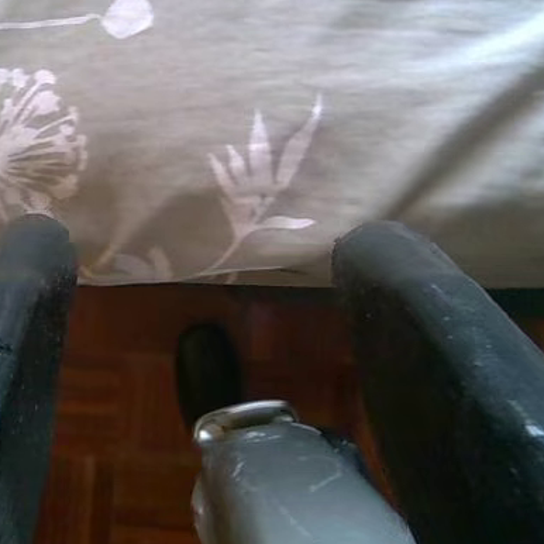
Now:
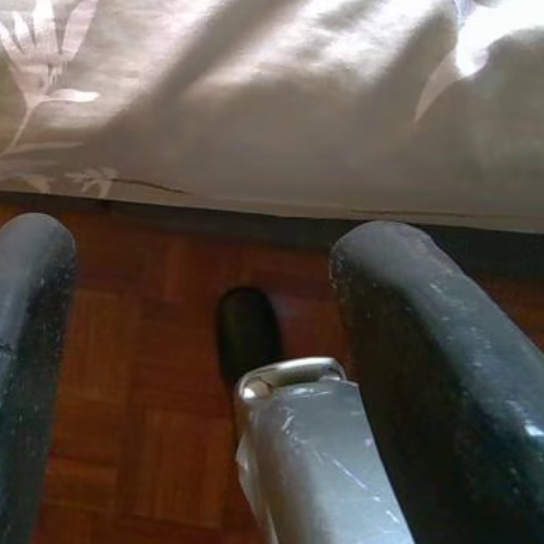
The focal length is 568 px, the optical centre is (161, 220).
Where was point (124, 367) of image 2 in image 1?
hidden
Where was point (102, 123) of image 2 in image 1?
[318, 250]
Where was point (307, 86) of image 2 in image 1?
[532, 203]
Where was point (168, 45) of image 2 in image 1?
[390, 172]
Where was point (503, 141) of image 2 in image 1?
out of view
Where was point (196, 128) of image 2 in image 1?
hidden
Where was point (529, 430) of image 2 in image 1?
on the gripper
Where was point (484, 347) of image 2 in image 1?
on the gripper
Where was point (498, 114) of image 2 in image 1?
out of view
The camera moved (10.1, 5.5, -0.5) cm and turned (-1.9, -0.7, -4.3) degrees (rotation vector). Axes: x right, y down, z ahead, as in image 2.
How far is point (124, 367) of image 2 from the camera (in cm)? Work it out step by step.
Same point in image 1: hidden, so can't triangulate
Depth ~ 69.8 cm
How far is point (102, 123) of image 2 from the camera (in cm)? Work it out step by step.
Same point in image 1: (318, 250)
Lens distortion: small
With the camera's turn undone = (318, 250) rotated by (1.9, 0.7, 4.3) degrees = (323, 243)
Shift in x = 323 - 102 = 221 px
Pixels from centre = 323 - 161 = 162 px
Depth = (focal length * move right - pixels from centre * move ahead) / shift = (568 * 10.1 - 162 * (-0.5)) / 221 = (5736.8 - (-81)) / 221 = 5817.8 / 221 = 26.3 cm
